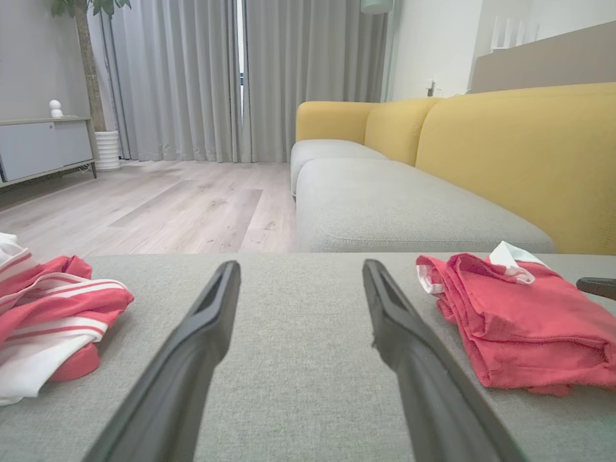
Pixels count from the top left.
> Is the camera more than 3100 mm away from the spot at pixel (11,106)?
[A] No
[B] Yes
A
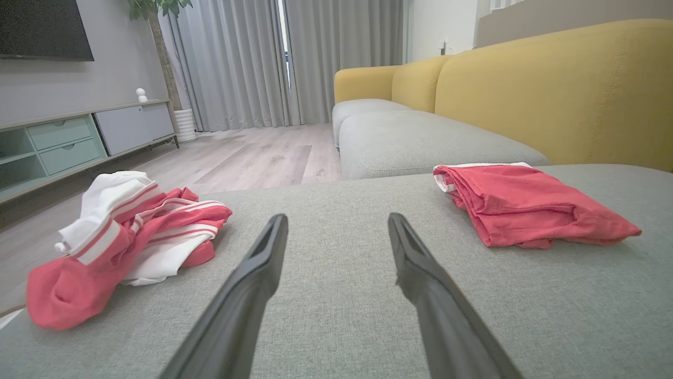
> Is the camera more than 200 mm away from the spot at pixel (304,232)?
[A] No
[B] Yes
B
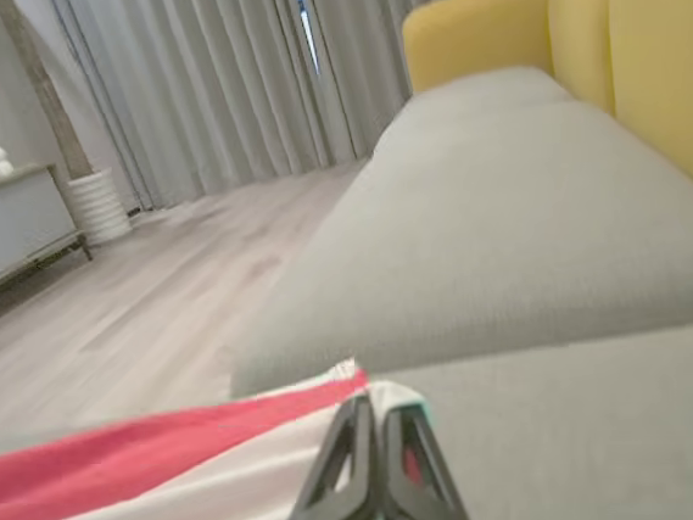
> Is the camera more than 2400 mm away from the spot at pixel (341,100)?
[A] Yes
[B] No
A
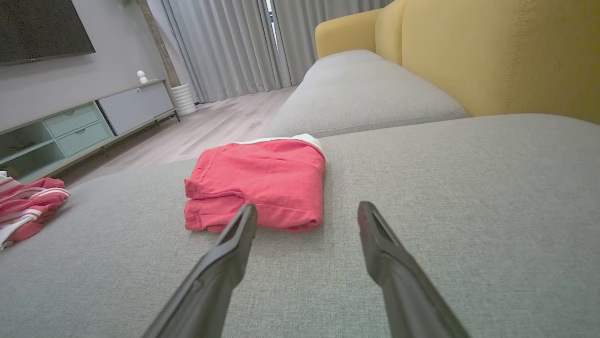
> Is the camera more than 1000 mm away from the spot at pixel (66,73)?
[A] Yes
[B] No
A
